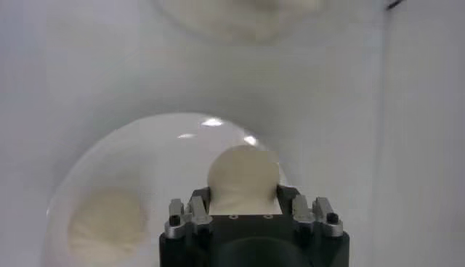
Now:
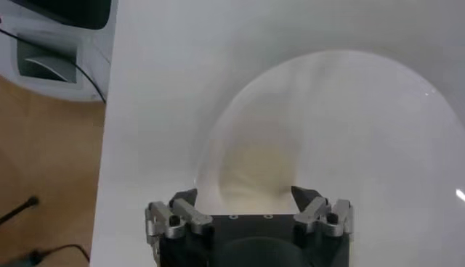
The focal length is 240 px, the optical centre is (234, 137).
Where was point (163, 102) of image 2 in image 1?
[13, 163]
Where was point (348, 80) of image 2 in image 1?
[182, 137]
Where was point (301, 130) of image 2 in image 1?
[148, 178]
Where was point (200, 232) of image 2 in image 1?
on the gripper
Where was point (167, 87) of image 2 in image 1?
[18, 149]
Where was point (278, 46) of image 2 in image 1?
[126, 110]
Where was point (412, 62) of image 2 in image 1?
[239, 118]
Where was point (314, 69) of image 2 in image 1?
[151, 131]
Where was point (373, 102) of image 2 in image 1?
[206, 152]
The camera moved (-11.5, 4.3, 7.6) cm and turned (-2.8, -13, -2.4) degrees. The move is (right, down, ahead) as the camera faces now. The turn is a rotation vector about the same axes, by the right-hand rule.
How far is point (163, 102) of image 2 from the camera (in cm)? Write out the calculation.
Match in image 1: (13, 163)
Lens distortion: small
Corrected for the turn = (13, 163) rotated by (2.8, 13, 2.4) degrees = (97, 141)
Shift in x = 97 - 163 = -66 px
Pixels from centre = 97 - 234 = -137 px
Depth = (focal length * move right - pixels from centre * move ahead) / shift = (240 * (-11.5) - (-137) * 7.6) / (-66) = (-2760 - (-1041.2)) / (-66) = -1718.8 / (-66) = 26.0 cm
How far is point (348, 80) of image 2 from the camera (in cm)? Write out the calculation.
Match in image 1: (182, 137)
Lens distortion: small
Corrected for the turn = (182, 137) rotated by (2.8, 13, 2.4) degrees = (237, 124)
Shift in x = 237 - 348 = -111 px
Pixels from centre = 237 - 234 = 3 px
Depth = (focal length * move right - pixels from centre * move ahead) / shift = (240 * (-11.5) - 3 * 7.6) / (-111) = (-2760 - 22.8) / (-111) = -2782.8 / (-111) = 25.1 cm
